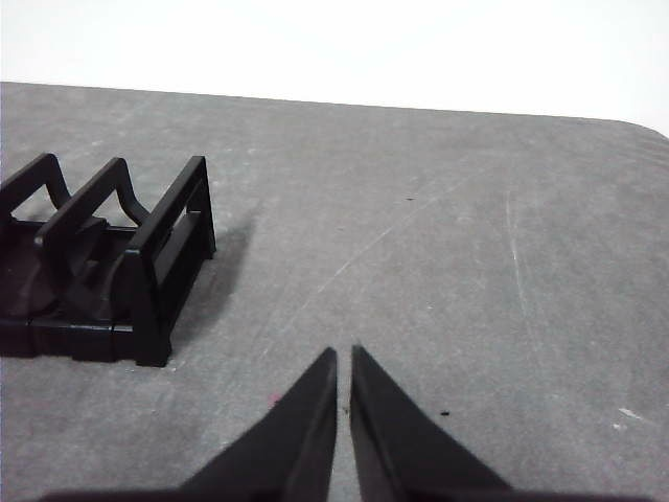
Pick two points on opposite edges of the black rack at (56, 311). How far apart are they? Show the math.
True span ≈ 12.5 cm
Edge pixels: (104, 360), (108, 162)
Span in the image = sqrt((108 - 104)^2 + (360 - 162)^2) = 198 px
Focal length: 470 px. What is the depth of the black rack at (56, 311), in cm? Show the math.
Distance from the camera = focal length * true span / span in the image = 470 * 12.5 / 198 = 29.7 cm
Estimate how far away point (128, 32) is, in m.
0.660
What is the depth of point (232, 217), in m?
0.411
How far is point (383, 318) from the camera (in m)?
0.314
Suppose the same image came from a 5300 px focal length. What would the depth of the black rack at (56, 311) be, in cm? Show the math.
Distance from the camera = focal length * true span / span in the image = 5300 * 12.5 / 198 = 334.6 cm
